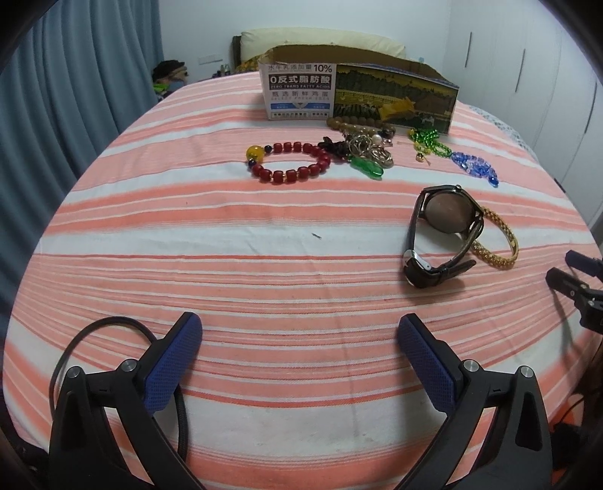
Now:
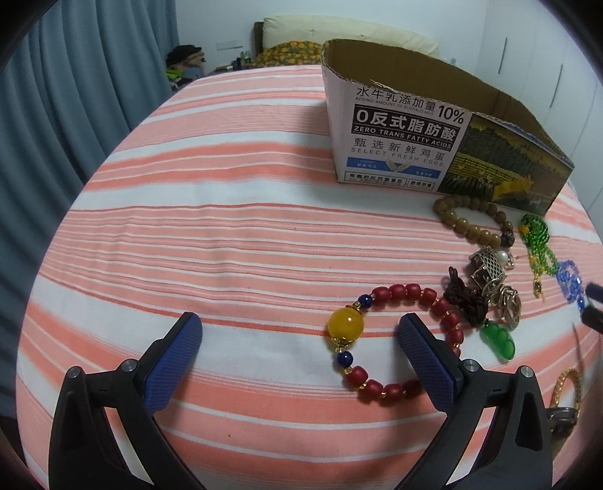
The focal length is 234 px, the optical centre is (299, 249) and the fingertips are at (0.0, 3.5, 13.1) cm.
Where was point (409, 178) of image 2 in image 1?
[310, 111]
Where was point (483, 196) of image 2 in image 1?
[370, 117]
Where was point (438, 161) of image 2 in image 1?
[325, 97]
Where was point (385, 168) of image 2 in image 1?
[293, 107]
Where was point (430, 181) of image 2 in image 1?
[325, 111]
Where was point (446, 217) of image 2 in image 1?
[333, 125]
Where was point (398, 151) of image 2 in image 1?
[298, 95]
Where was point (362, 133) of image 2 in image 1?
[275, 89]
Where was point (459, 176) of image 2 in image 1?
[344, 104]
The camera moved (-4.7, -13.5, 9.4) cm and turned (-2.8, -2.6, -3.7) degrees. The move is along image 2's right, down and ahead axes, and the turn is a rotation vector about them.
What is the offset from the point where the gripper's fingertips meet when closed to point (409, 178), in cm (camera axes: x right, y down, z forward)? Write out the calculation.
Same point in image 1: (310, 111)
Lens distortion: too large to triangulate
Estimated depth ≈ 16.1 cm
Right of the camera ≈ 8.5 cm
Down from the camera ≈ -5.5 cm
From the fingertips = (right, down, depth) − fingertips = (8.5, -5.5, 16.1) − (0.0, 3.5, 13.1) = (8.5, -9.0, 3.0) cm
Between the fingers? no
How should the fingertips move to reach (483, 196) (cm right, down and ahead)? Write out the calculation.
Same point in image 1: (370, 117)
Lens distortion: too large to triangulate
Estimated depth ≈ 16.1 cm
Right of the camera ≈ 17.0 cm
Down from the camera ≈ -4.8 cm
From the fingertips = (right, down, depth) − fingertips = (17.0, -4.8, 16.1) − (0.0, 3.5, 13.1) = (17.0, -8.3, 3.0) cm
Between the fingers? no
